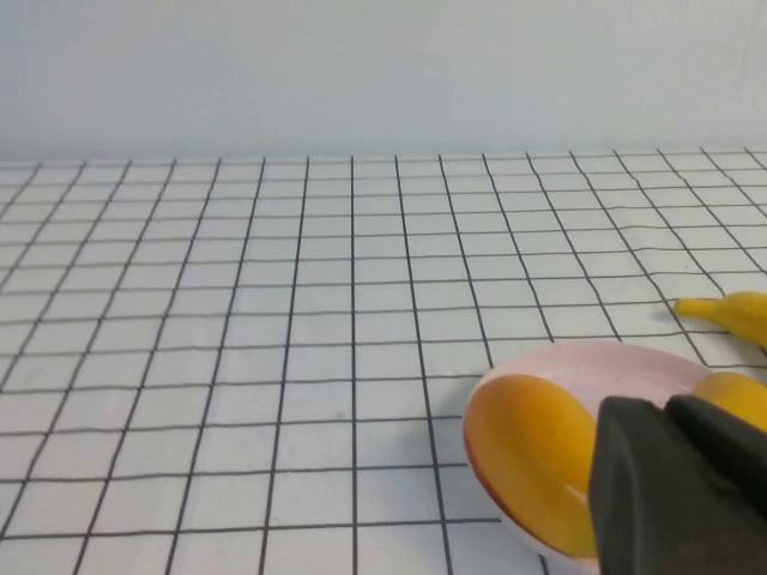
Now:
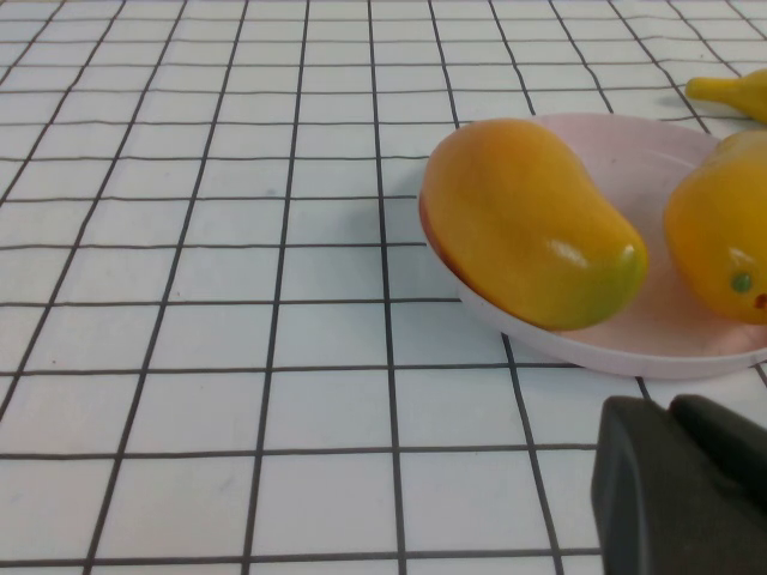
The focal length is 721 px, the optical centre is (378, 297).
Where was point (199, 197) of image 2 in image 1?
[283, 421]
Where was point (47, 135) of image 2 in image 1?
[154, 363]
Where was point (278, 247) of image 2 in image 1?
[351, 470]
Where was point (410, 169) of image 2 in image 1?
[451, 388]
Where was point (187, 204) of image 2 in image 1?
[274, 429]
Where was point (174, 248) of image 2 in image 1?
[268, 474]
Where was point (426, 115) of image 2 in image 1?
[459, 333]
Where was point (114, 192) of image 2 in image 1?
[215, 419]
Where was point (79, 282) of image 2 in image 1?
[198, 509]
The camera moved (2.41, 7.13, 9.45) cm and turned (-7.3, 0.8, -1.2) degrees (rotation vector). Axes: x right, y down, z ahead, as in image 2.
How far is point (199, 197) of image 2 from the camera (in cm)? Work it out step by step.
Match in image 1: (283, 421)
Lens distortion: small
With the camera's turn undone = (283, 421) rotated by (7.3, -0.8, 1.2) degrees = (272, 326)
Shift in y = 326 - 197 = 129 px
Pixels from centre = 326 - 297 = 29 px
Depth = (focal length * move down - pixels from centre * move ahead) / shift = (721 * 7.13 - 29 * 9.45) / 129 = (5140.73 - 274.05) / 129 = 4866.68 / 129 = 37.7 cm
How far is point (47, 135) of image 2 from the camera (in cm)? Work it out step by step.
Match in image 1: (154, 363)
Lens distortion: small
With the camera's turn undone = (154, 363) rotated by (7.3, -0.8, 1.2) degrees = (143, 266)
Shift in y = 266 - 135 = 131 px
Pixels from centre = 266 - 297 = -31 px
Depth = (focal length * move down - pixels from centre * move ahead) / shift = (721 * 7.13 - (-31) * 9.45) / 131 = (5140.73 - (-292.95)) / 131 = 5433.68 / 131 = 41.5 cm
